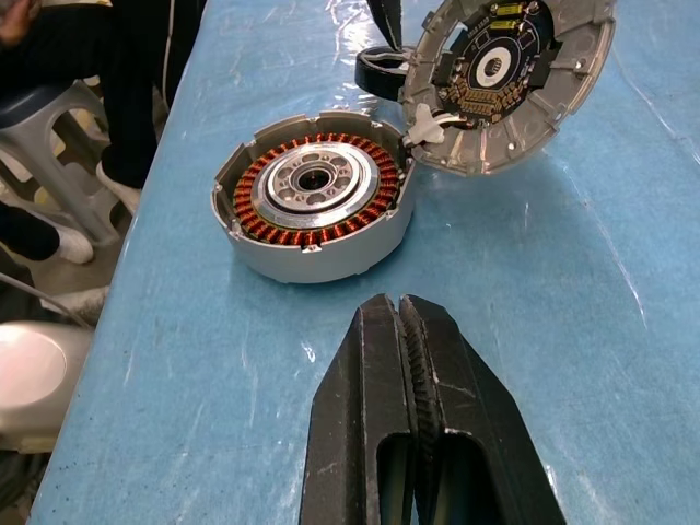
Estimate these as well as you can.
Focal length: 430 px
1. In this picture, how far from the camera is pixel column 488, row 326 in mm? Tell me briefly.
The depth is 178mm.
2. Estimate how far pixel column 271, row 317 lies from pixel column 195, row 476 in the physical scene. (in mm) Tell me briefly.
That's roughly 67mm.
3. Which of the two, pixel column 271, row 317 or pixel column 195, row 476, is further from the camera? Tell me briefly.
Looks like pixel column 271, row 317.
